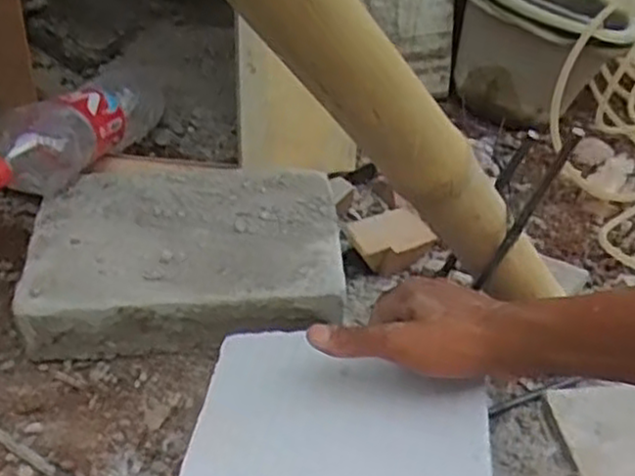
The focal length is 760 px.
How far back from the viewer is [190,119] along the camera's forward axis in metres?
1.016

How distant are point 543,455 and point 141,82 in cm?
65.8

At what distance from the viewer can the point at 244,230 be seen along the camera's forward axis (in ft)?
2.519

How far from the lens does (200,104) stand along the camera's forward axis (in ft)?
3.357

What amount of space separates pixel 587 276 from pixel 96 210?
0.535m

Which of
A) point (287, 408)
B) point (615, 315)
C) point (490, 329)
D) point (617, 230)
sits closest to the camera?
point (615, 315)

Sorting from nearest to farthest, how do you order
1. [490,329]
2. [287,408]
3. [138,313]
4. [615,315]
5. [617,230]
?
[615,315]
[490,329]
[287,408]
[138,313]
[617,230]

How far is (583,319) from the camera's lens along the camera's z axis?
42.9cm

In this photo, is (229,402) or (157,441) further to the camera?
(157,441)

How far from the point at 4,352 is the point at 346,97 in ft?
1.632

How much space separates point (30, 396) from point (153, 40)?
56.9 cm

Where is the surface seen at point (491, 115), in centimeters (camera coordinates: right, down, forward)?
(26.3, -18.5, 114.4)

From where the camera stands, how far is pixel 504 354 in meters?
0.457

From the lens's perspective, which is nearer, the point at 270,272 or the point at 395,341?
the point at 395,341

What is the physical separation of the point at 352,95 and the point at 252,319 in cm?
32.3

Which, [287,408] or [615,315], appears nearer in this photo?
[615,315]

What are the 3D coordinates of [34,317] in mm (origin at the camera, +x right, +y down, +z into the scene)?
(-259, 73, 701)

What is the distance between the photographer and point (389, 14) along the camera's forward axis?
109.1 centimetres

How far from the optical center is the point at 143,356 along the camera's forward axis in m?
0.729

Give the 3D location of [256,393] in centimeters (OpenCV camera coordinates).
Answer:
(-4.3, 11.0, 53.9)

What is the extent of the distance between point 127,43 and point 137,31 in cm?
2.2

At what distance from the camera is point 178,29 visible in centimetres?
108.3

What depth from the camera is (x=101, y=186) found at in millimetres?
825
